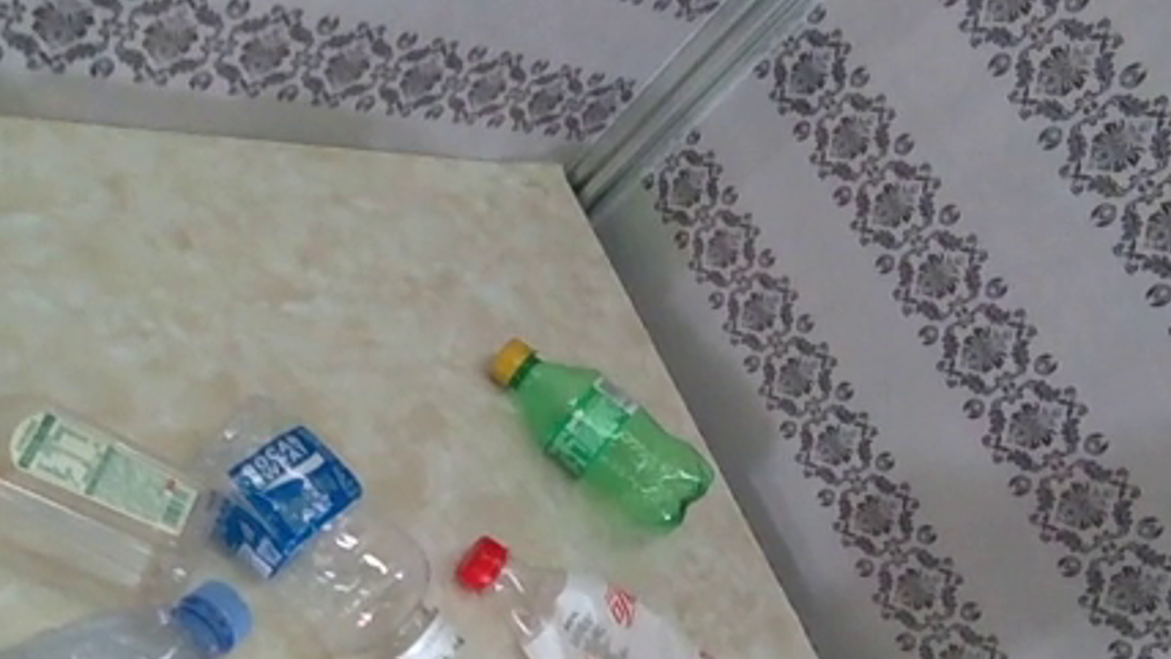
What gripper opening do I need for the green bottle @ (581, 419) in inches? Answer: About 2.3 inches
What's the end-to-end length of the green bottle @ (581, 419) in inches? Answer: About 6.2 inches
